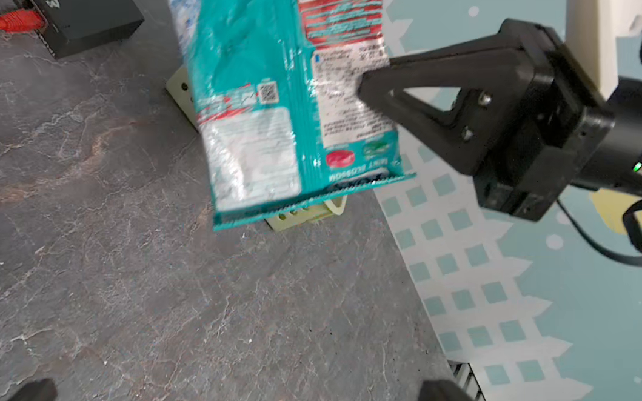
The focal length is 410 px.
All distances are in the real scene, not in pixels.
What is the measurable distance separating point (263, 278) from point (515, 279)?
0.48 metres

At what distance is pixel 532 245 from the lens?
0.72m

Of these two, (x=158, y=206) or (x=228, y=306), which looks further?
(x=228, y=306)

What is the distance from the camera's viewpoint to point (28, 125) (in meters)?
0.25

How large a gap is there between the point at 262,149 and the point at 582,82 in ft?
0.52

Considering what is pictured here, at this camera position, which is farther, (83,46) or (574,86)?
(83,46)

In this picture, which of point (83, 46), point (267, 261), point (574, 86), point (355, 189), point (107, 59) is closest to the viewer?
point (574, 86)

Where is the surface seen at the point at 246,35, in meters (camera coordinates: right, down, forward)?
(-0.043, -0.089, 0.225)

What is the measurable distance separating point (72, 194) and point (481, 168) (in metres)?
0.27

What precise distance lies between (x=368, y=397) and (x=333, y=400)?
2.86 inches

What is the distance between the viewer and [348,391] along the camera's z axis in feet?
1.52

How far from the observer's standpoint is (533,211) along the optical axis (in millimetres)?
238

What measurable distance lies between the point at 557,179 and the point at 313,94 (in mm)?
127

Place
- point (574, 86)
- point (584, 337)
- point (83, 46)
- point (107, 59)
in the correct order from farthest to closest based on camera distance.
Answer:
point (584, 337) → point (107, 59) → point (83, 46) → point (574, 86)

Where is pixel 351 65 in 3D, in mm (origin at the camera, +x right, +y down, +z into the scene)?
(16, -74, 243)

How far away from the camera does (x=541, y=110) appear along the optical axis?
231mm

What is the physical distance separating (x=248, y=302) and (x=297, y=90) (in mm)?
211

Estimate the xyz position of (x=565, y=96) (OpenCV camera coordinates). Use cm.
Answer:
(11.1, -4.7, 21.9)

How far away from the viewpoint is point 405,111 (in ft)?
0.83

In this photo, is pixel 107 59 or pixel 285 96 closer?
pixel 285 96

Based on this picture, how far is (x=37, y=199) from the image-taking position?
0.24 meters

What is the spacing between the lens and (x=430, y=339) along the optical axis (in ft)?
2.28

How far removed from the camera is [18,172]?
234 millimetres
